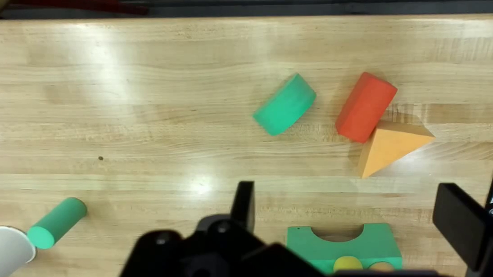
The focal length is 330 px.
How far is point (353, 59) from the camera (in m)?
0.402
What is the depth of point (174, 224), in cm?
52.0
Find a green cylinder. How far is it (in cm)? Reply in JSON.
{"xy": [51, 228], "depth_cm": 44.2}
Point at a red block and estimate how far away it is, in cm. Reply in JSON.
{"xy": [373, 93], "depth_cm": 37.4}
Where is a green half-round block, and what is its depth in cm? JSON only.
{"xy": [289, 103], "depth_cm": 38.2}
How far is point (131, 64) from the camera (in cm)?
42.2
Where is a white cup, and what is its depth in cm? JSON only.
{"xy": [15, 248], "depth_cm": 51.7}
